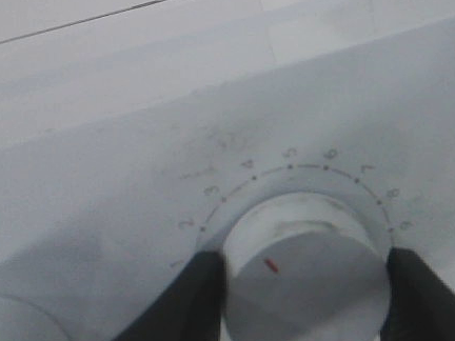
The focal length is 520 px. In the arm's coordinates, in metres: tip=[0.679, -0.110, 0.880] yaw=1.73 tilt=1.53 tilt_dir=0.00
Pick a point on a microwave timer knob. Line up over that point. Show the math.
Microwave timer knob: pixel (298, 311)
Going straight down, the gripper lands at: (299, 295)
Error right in the image ≈ -0.001 m
Error up in the image ≈ 0.010 m (as if seen from straight overhead; perspective puts the point's pixel below the landing spot)
Image right, in the arm's axes = (cos(yaw), sin(yaw)) = (cos(1.73), sin(1.73)) = (-0.159, 0.987)
Image up, in the arm's axes = (-sin(yaw), cos(yaw)) = (-0.987, -0.159)
Move = error right · image right + error up · image up = -0.001 · (-0.159, 0.987) + 0.010 · (-0.987, -0.159) = (-0.010, -0.003) m
Goal = tip + move = (0.679, -0.110) + (-0.010, -0.003) = (0.669, -0.113) m
Distance to move = √((-0.010)² + (-0.003)²) = 0.010 m
Already lined up (within 0.02 m)? 0.010 < 0.02, so yes
